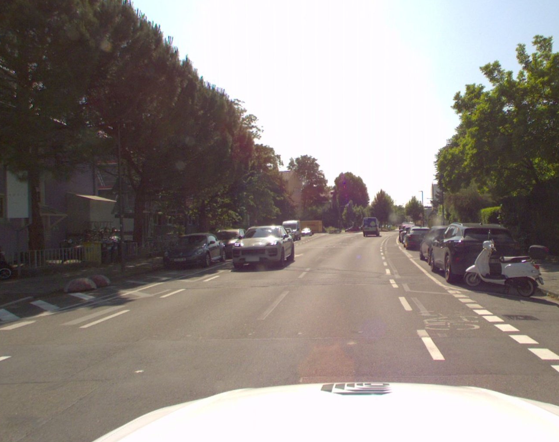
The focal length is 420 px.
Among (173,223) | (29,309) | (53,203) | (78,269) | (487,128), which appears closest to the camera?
(29,309)

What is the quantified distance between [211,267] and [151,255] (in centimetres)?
776

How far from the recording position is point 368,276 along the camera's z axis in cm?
1244

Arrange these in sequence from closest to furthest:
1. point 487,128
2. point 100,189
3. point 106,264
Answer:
1. point 487,128
2. point 106,264
3. point 100,189

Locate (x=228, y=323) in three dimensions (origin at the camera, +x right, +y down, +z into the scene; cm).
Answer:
(-78, 164, 708)

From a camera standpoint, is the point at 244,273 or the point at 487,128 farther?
the point at 487,128

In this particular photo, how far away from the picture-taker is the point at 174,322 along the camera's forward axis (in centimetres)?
723

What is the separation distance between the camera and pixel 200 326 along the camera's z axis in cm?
698

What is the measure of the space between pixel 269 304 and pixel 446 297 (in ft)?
11.9

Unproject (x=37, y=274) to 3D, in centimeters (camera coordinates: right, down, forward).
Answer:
(-831, 188, 1647)

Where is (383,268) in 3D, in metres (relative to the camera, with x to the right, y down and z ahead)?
(3.84, 1.68, 14.82)

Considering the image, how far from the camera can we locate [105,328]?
731 centimetres

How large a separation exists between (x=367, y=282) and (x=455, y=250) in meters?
2.47

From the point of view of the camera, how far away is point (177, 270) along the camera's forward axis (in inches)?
699

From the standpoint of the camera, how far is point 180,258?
18090mm

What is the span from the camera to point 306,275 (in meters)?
13.4

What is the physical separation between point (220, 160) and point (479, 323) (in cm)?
1834

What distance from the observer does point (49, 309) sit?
32.1 feet

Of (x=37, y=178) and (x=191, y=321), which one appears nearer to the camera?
(x=191, y=321)

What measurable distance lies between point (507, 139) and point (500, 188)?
3.43 meters

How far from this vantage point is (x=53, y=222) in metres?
26.8

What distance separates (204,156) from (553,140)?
18043 mm

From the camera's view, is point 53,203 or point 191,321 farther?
point 53,203
